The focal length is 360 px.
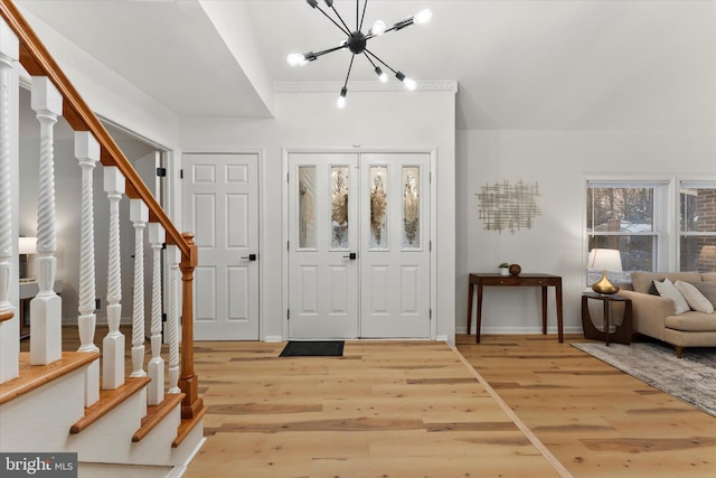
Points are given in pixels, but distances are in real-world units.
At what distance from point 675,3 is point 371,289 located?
380 cm

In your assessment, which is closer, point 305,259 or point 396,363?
point 396,363

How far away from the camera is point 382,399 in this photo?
8.23 ft

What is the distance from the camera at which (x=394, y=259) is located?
154 inches

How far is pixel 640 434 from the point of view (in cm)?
222

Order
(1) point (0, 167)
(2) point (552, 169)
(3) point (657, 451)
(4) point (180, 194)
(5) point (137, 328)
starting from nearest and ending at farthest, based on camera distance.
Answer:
1. (1) point (0, 167)
2. (5) point (137, 328)
3. (3) point (657, 451)
4. (4) point (180, 194)
5. (2) point (552, 169)

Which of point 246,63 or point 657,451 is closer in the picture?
point 657,451

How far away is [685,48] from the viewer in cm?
362

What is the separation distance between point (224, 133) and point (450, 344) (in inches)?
129

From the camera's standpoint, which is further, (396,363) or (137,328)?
(396,363)

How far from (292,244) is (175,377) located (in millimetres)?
2193

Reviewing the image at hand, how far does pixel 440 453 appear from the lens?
1.90 metres

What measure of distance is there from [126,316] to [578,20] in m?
6.11

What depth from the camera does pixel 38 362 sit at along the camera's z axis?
1038 mm

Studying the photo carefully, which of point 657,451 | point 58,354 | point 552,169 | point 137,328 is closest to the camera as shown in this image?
point 58,354

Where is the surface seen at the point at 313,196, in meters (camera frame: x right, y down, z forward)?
(-0.48, -0.46, 3.91)

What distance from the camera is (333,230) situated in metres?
3.92

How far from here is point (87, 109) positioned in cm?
119

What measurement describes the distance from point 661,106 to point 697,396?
130 inches

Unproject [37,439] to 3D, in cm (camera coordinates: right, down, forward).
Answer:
(-87, 54, 98)

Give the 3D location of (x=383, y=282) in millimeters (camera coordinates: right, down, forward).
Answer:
(272, 471, 3910)

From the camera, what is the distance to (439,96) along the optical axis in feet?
12.6

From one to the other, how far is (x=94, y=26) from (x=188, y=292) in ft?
5.75
